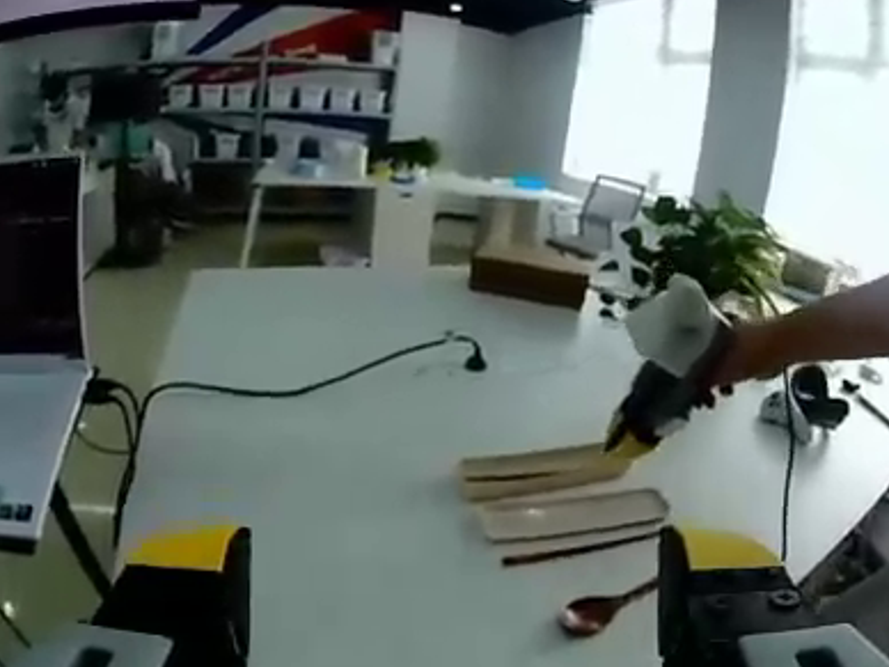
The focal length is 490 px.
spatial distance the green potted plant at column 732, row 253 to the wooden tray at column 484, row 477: 870 millimetres
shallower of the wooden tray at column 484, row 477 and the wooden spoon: the wooden spoon
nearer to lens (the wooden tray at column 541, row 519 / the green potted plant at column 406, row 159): the wooden tray
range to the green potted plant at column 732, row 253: 1065 millimetres
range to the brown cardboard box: 1207 millimetres
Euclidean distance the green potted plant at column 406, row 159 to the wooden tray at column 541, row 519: 3467 millimetres
